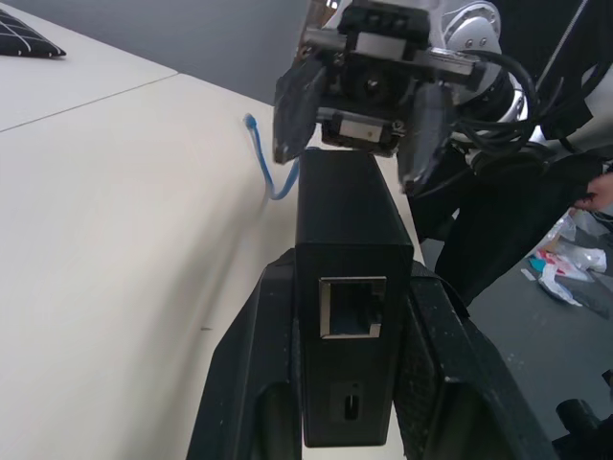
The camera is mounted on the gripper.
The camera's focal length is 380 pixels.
1. camera to point <120, 409> distance pls
Reply in plain English.
Its depth is about 6.8 inches.
2. What's the length of the vector from point <365, 57> to point <447, 304>? Reply in plain English.
I get 4.5 inches.
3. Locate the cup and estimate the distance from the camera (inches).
I don't see any cup in this image.
4. How far into the scene is the box, counting from the camera? Reply in plain English.
Around 2.7 inches.
